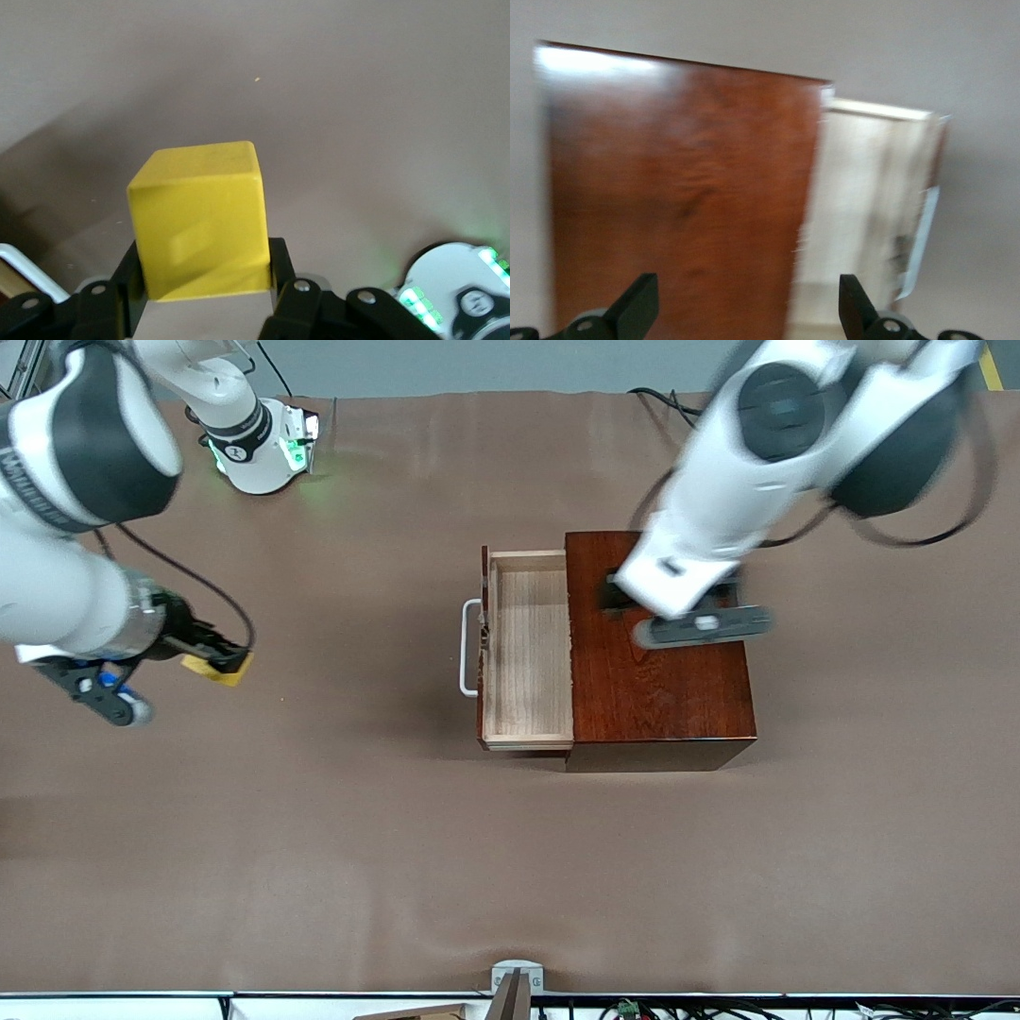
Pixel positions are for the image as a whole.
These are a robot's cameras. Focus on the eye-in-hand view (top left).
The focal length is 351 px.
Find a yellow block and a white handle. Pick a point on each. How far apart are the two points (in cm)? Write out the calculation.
Yellow block: at (201, 219), depth ≈ 12.2 cm
White handle: at (23, 265), depth ≈ 40.5 cm
Difference in the image plane ≈ 26.7 cm
Depth difference = 40.5 − 12.2 = 28.3 cm
Distance = √(difference in the image plane² + depth difference²) = √(26.7² + 28.3²) = 38.9 cm
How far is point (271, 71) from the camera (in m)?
0.493
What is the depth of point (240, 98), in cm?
50.4
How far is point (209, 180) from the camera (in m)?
0.120
